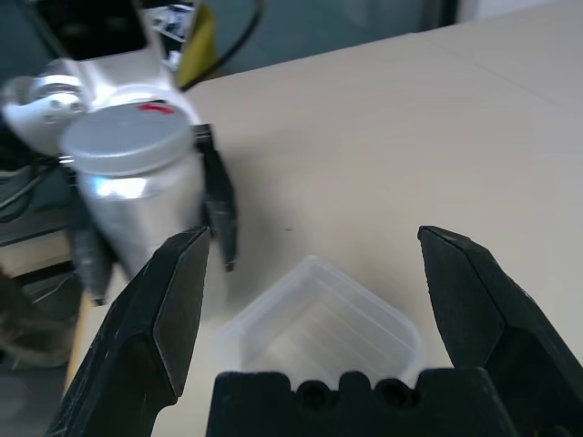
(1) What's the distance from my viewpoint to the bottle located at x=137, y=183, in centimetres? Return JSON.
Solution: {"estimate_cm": 15.2}
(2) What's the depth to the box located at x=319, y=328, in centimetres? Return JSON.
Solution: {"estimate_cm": 27.2}
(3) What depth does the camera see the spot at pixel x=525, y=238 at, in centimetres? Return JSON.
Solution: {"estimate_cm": 30.8}
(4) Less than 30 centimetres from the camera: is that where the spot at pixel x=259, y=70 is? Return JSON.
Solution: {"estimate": false}
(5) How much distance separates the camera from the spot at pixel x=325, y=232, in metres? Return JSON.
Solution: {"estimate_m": 0.351}
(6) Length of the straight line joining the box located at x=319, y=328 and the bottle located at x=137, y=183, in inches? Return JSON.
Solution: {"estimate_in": 7.0}
